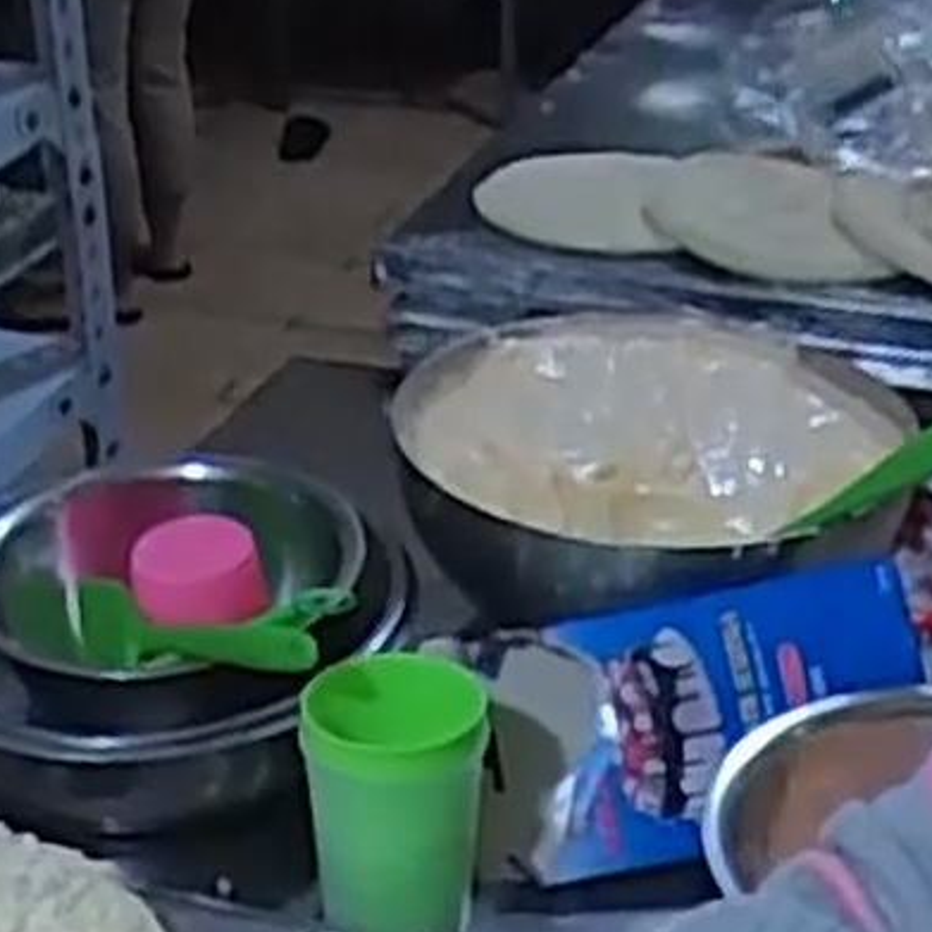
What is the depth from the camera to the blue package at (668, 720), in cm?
84.2
